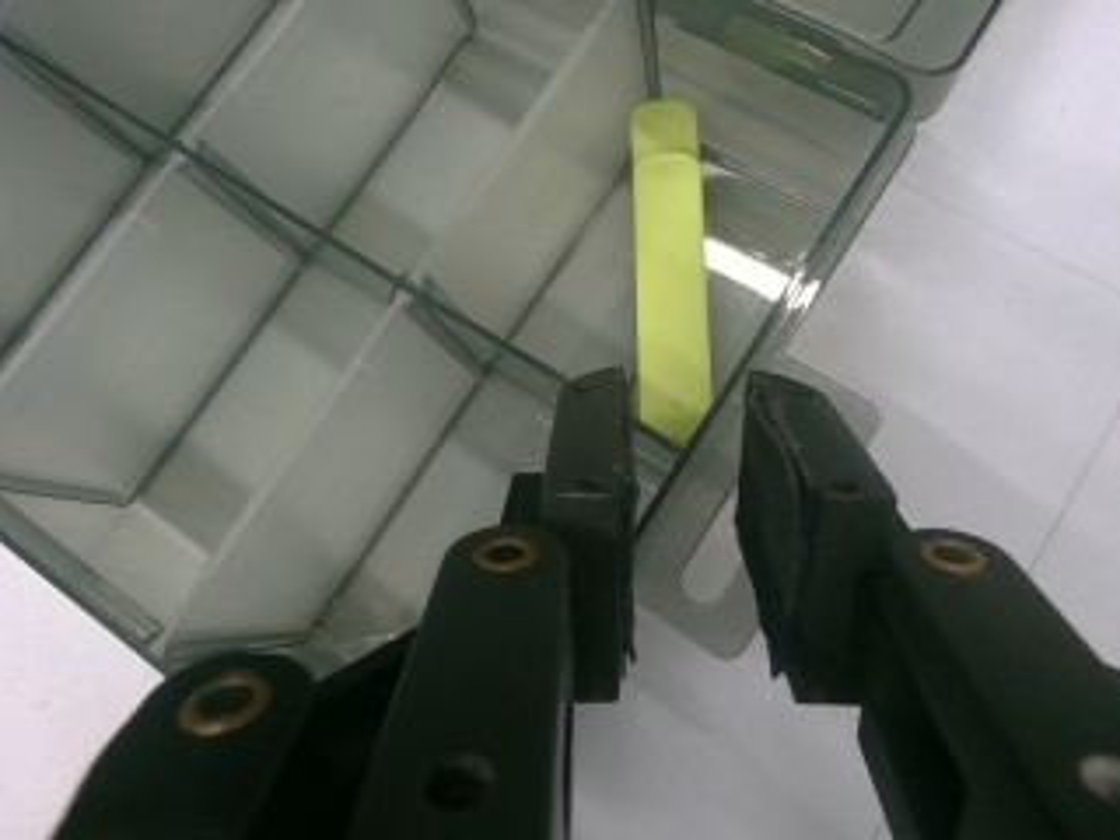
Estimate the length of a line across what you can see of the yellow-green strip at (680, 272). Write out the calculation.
True span ≈ 1.3 cm
Edge pixels: (636, 274), (706, 271)
Span in the image = sqrt((706 - 636)^2 + (274 - 271)^2) = 70 px
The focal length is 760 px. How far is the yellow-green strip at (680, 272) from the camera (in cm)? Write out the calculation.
Depth = focal length * true span / span in the image = 760 * 1.3 / 70 = 14.1 cm
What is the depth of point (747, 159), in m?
0.15
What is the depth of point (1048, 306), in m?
0.14
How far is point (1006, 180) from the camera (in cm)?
15.0
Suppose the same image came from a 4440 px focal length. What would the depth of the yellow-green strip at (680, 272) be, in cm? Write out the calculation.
Depth = focal length * true span / span in the image = 4440 * 1.3 / 70 = 82.5 cm
